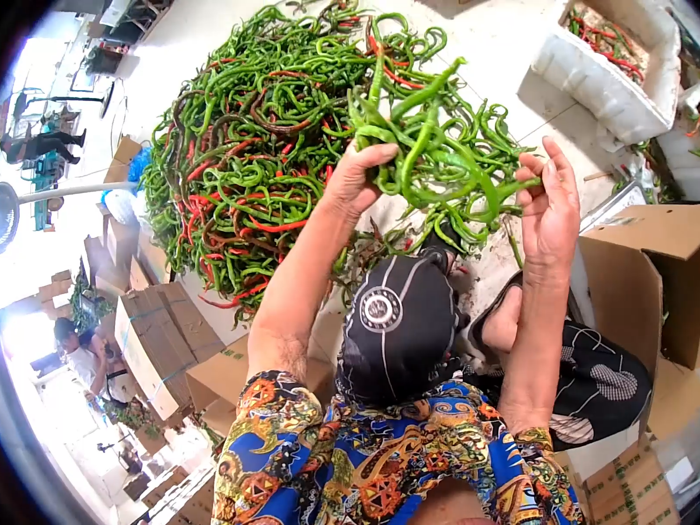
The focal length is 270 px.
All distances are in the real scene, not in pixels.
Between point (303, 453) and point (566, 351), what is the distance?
0.40m

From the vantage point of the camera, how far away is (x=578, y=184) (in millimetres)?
460

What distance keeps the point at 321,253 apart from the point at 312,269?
2.4 cm

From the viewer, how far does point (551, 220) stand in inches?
8.47

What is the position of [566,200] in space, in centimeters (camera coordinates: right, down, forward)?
(22.3, -6.6, 20.6)

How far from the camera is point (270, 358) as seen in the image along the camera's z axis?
0.981ft

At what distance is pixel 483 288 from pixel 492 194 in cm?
43.8

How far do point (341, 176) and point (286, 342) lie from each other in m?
0.22

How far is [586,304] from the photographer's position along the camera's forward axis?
422mm

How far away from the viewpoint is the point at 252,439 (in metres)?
0.19

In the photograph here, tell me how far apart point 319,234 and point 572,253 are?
1.002 ft

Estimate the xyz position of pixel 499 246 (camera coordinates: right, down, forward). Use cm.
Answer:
(35.9, -4.1, 57.5)

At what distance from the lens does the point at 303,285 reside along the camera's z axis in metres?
0.34

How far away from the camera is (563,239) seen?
8.25 inches

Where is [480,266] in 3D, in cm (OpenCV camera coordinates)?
(31.4, 1.0, 59.7)

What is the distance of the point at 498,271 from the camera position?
0.59 metres

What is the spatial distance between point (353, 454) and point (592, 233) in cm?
55.8

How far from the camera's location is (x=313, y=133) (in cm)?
56.3
